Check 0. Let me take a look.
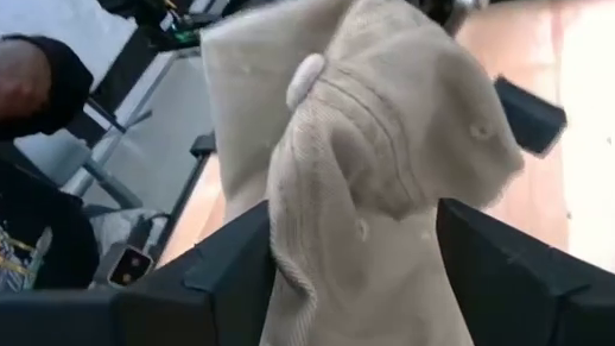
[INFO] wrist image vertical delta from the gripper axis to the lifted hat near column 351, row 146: Up: 2.1cm.
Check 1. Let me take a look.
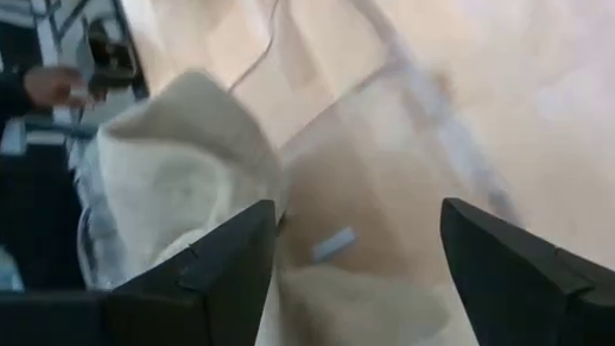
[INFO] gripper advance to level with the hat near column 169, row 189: 8.0cm.
